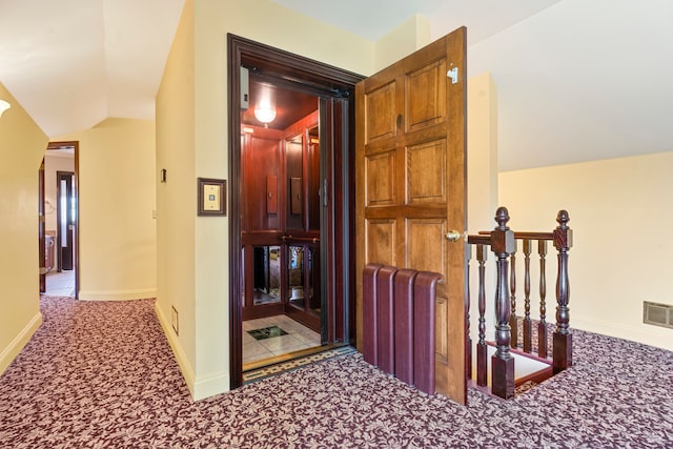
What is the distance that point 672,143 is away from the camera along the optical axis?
2816mm

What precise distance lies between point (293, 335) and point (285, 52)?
2408 millimetres

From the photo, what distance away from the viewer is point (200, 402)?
6.06ft

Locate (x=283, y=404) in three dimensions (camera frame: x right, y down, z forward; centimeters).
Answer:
(-30, 100, 183)

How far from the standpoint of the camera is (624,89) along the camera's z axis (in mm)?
2486

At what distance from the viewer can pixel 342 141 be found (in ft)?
8.84

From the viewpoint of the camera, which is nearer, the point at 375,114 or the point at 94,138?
the point at 375,114

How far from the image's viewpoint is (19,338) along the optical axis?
2682mm

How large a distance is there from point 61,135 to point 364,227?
3893 mm

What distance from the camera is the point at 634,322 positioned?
3141mm

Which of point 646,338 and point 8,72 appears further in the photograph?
point 646,338

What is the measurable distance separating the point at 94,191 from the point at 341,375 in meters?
4.24

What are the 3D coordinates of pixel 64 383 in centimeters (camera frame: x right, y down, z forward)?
(-174, 102, 210)

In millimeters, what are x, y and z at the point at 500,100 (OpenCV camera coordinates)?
(1577, -1197, 3154)

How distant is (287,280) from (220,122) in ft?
7.60

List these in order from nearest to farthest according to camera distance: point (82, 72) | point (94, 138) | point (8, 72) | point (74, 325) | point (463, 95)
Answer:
point (463, 95) < point (8, 72) < point (82, 72) < point (74, 325) < point (94, 138)

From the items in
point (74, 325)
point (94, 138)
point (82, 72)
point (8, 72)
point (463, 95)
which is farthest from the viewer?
point (94, 138)

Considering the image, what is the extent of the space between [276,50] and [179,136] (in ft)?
2.97

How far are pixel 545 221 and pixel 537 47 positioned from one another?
2.04m

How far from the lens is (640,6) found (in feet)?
6.58

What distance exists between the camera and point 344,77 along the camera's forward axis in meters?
2.48

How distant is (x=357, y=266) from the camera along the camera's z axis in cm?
254
